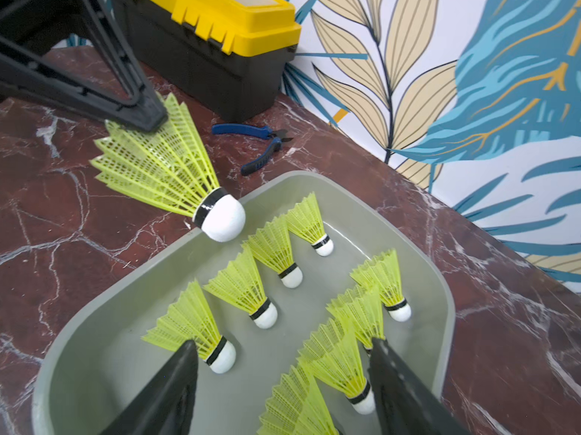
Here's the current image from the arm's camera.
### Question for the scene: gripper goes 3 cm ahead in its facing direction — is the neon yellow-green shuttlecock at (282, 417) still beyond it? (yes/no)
yes

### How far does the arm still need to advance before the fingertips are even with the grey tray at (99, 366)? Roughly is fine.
7 cm

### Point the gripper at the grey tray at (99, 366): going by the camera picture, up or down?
down

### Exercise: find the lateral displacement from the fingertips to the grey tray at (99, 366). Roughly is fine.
16 cm left

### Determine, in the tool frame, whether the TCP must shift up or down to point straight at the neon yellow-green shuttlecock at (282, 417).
down

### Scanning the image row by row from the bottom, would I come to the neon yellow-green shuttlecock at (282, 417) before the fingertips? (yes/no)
yes

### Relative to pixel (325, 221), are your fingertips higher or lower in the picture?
lower

